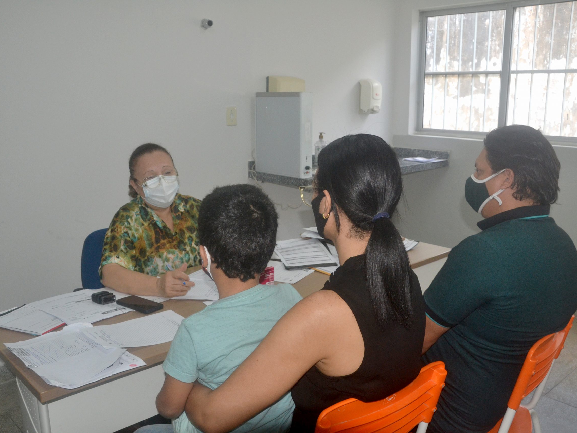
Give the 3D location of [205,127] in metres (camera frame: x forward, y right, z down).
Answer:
(3.15, -0.52, -0.56)

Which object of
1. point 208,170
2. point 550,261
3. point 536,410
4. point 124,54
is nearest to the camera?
point 550,261

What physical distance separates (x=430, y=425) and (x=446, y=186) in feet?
9.55

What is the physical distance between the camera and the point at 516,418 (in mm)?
1456

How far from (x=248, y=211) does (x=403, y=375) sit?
50 centimetres

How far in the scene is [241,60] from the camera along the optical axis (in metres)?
3.25

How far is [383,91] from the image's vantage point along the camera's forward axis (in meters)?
4.22

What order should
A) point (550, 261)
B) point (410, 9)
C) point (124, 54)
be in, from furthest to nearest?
1. point (410, 9)
2. point (124, 54)
3. point (550, 261)

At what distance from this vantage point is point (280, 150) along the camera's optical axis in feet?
10.6

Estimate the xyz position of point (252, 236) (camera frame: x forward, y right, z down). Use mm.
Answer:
(1180, -86, 48)

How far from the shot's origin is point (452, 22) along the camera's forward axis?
4012 mm

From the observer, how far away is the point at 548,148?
1.47 metres

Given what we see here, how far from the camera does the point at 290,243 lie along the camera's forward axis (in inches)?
90.3

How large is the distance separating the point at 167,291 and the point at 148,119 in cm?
148

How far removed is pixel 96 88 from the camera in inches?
104

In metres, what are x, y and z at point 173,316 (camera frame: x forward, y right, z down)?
(1.55, -0.36, 0.31)

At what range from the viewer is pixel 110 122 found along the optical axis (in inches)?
107

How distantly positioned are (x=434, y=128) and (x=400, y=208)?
75cm

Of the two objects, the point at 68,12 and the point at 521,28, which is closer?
the point at 68,12

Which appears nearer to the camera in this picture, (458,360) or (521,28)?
(458,360)

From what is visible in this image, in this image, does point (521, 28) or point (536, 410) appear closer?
point (536, 410)

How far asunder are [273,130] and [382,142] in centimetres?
224

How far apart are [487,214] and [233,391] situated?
3.63ft
